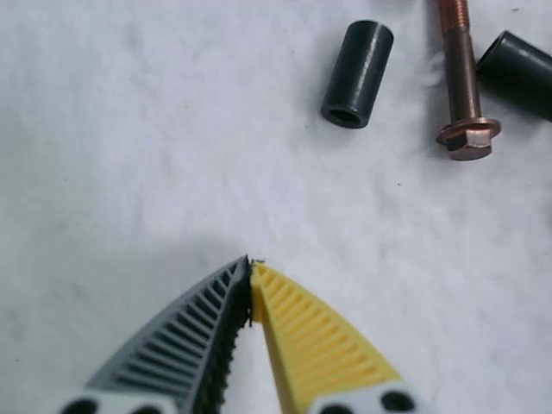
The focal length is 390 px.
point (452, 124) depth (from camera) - 0.137 metres
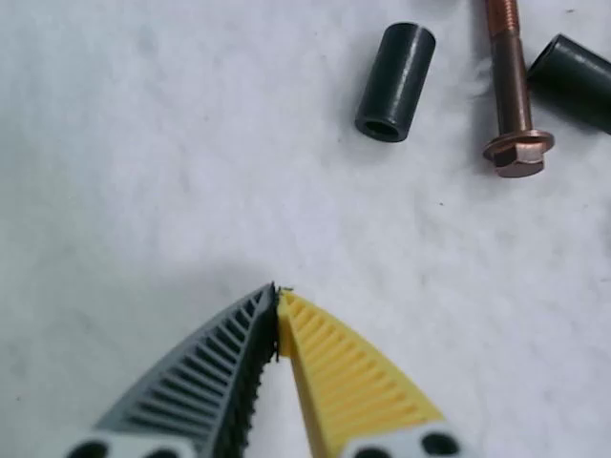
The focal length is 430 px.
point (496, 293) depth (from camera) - 0.140 metres
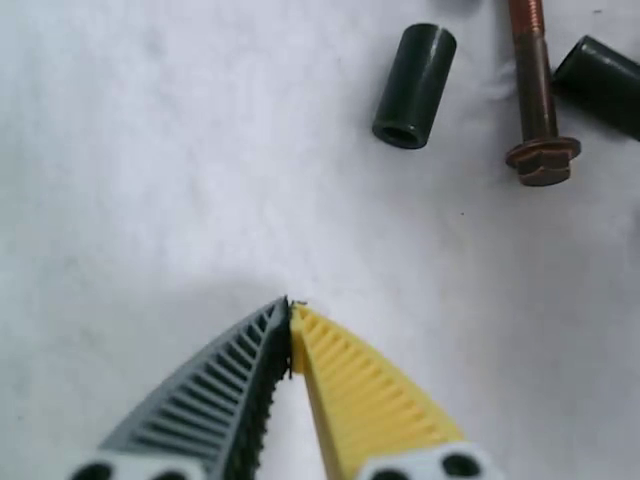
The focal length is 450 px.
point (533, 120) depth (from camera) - 0.139 metres
